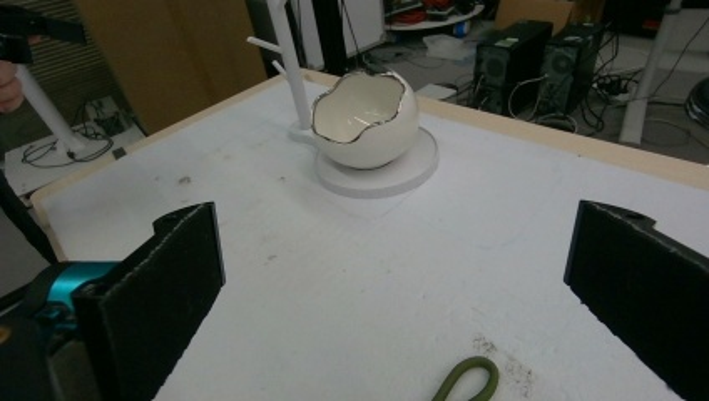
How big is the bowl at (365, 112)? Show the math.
True size ≈ 12.9 cm
Opposite edges: (313, 120), (417, 120)
Size in the image = 417 − 313 = 104 px
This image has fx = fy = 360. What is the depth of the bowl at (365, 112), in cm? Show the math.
Depth = focal length × true size ÷ size in the image = 360 × 12.9 ÷ 104 = 44.7 cm
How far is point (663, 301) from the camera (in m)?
0.068
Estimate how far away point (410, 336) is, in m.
0.296
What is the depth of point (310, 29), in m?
1.812
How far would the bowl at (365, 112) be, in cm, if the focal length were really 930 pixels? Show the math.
Depth = focal length × true size ÷ size in the image = 930 × 12.9 ÷ 104 = 115.4 cm
